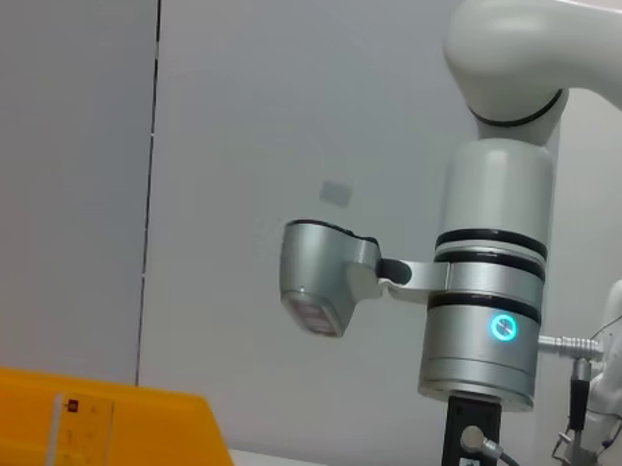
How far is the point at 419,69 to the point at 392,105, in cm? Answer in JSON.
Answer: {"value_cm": 4.2}
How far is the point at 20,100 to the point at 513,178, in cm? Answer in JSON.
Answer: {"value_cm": 38.5}
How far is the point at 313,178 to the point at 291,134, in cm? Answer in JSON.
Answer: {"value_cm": 4.9}
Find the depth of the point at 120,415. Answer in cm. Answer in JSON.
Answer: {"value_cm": 52.1}
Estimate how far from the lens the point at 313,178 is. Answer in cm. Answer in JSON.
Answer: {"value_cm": 80.5}
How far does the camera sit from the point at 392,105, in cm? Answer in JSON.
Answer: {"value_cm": 78.8}
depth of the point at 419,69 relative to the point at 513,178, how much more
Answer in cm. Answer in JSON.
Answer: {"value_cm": 30.0}
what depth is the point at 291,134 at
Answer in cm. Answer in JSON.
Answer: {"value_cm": 80.8}
